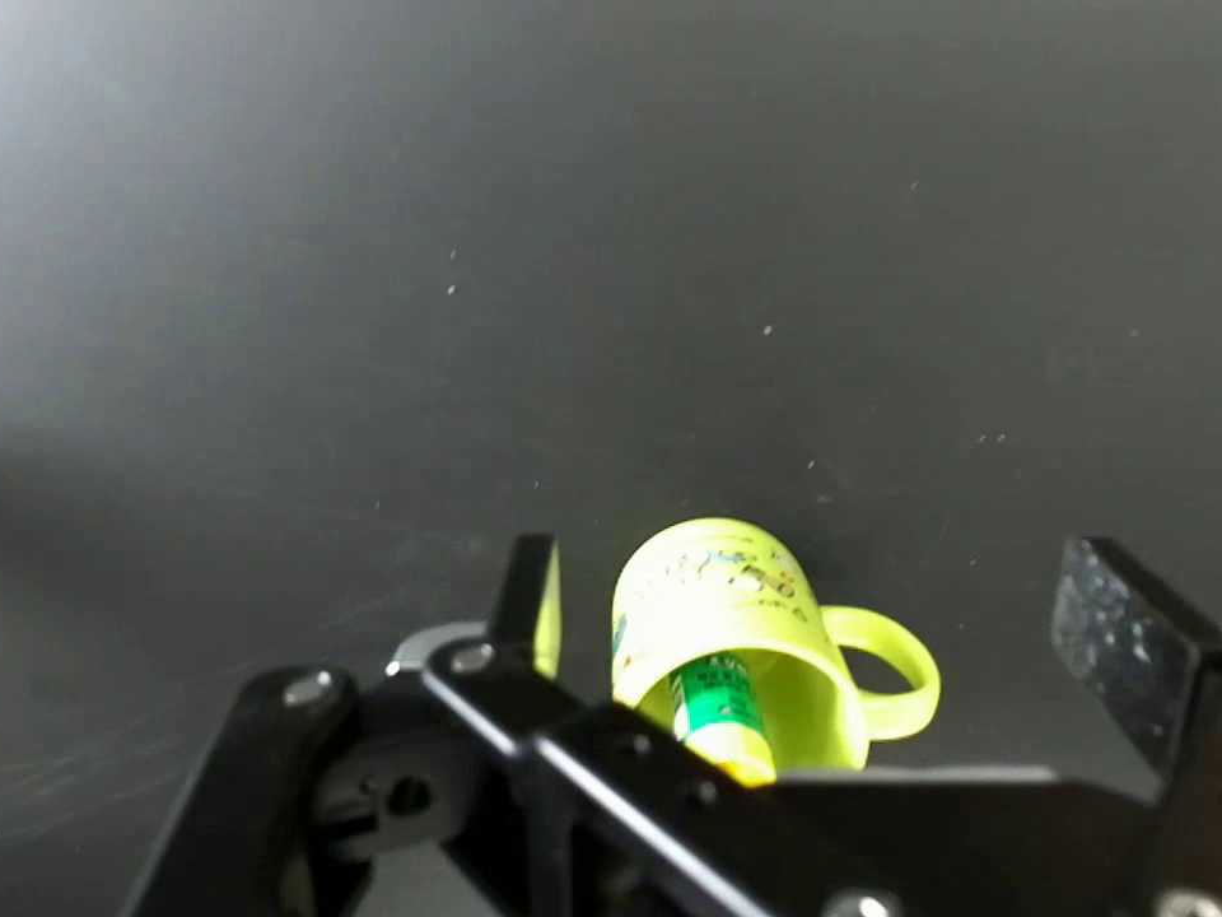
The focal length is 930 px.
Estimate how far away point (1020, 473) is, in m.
0.388
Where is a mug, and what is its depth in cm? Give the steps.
Location: (710, 596)
Edges: (619, 577), (911, 734)
Size in the image = √((911 − 619)² + (734 − 577)²) = 332 px
Real size ≈ 12.3 cm
Depth = focal length × real size / size in the image = 930 × 12.3 / 332 = 34.5 cm
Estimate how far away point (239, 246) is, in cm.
34.3
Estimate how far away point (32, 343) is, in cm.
35.2
